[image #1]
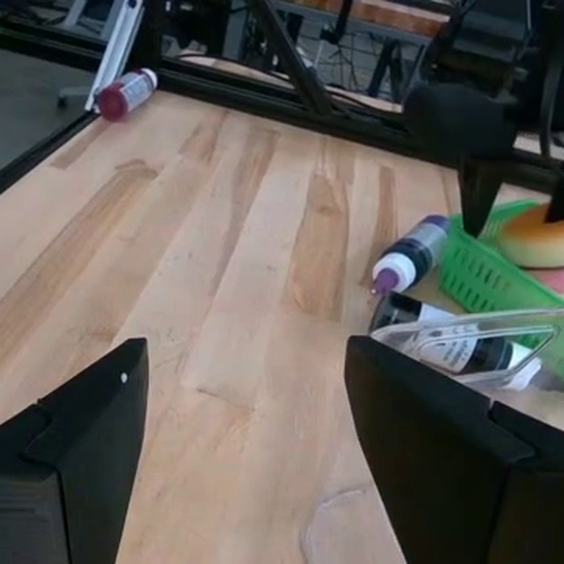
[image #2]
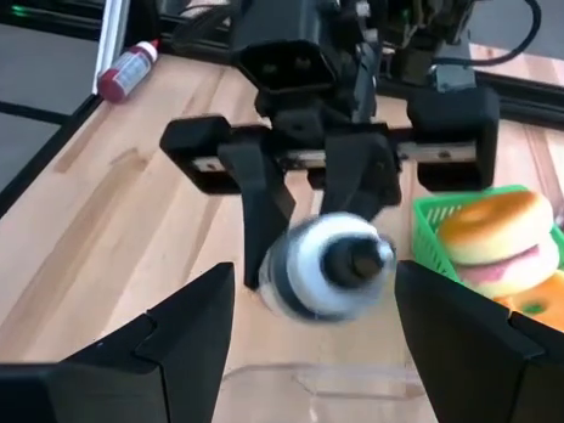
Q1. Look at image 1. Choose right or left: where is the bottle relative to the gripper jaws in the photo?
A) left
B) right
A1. B) right

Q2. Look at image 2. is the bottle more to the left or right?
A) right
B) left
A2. B) left

